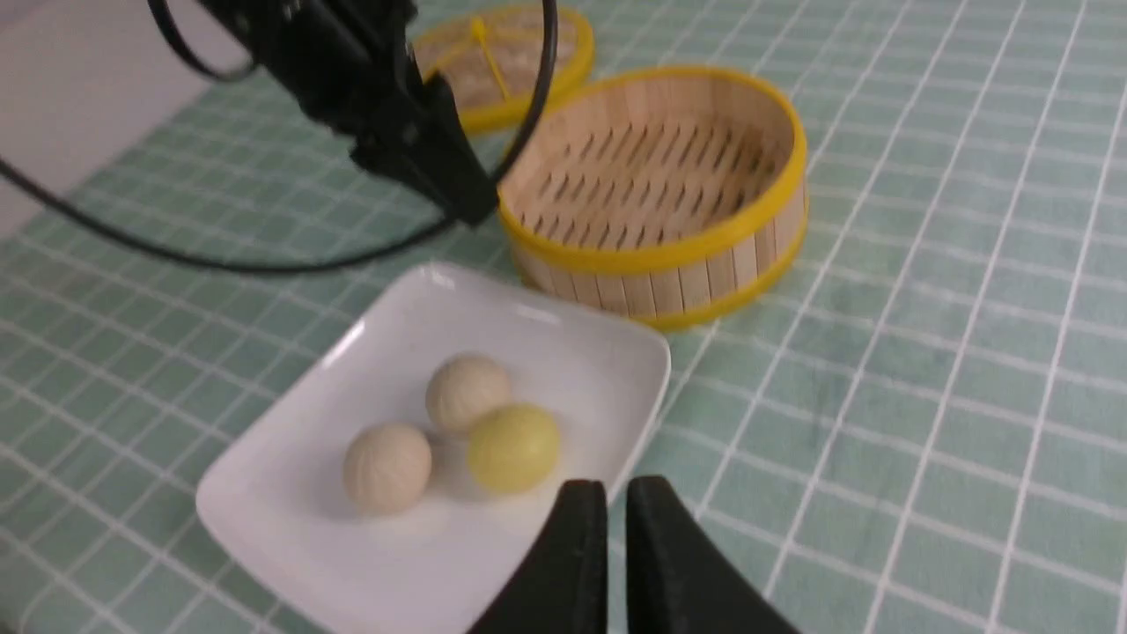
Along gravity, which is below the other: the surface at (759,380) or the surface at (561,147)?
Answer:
The surface at (759,380) is lower.
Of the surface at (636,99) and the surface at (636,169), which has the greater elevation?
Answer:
It's the surface at (636,99).
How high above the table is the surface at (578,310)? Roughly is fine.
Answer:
Its height is 2 cm.
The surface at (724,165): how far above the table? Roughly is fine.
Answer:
It's 3 cm up.
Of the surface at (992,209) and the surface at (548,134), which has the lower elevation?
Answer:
It's the surface at (992,209).
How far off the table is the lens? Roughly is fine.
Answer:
The camera is at 39 cm.
